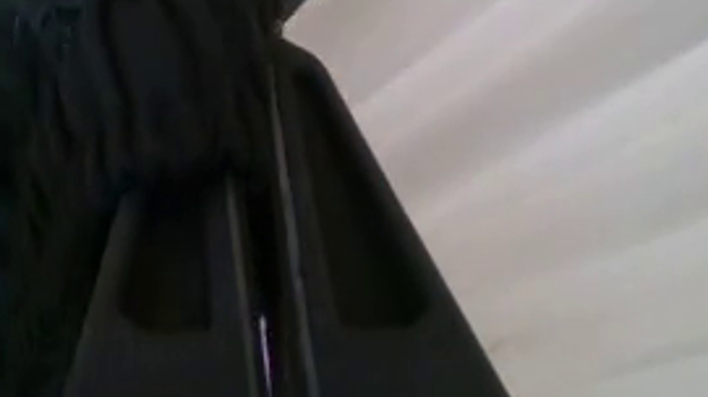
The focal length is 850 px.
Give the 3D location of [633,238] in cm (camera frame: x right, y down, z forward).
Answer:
(32.7, 4.4, 111.9)

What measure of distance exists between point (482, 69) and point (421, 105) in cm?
10.9

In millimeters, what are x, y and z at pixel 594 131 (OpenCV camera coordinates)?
(255, -76, 992)

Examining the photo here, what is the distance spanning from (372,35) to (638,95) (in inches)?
11.24

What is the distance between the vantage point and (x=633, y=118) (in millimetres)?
952

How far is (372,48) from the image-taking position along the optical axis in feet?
3.34

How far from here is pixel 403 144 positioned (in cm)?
114.5

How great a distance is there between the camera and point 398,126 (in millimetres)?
1120

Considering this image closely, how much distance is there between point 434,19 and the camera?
0.93 meters

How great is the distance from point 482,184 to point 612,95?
25.2cm

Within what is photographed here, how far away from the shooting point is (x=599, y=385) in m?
1.44

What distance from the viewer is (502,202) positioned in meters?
1.16

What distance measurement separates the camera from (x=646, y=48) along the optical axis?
0.87 m

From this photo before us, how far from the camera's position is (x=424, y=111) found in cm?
107.8

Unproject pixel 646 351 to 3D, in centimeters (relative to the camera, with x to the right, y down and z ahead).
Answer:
(39.4, 20.6, 131.4)
